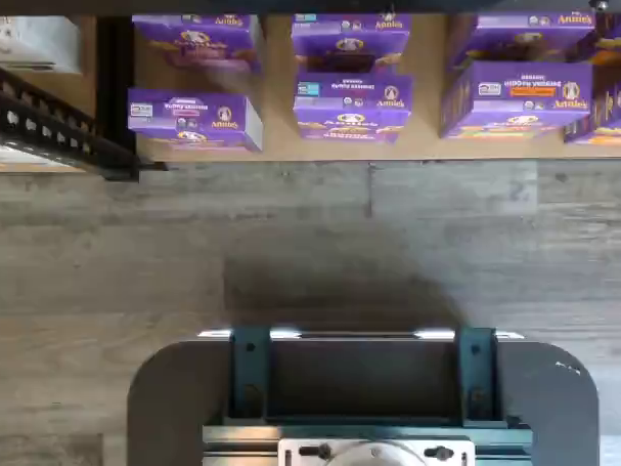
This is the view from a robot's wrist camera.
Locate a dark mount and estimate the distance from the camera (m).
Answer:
(360, 399), 0.666 m
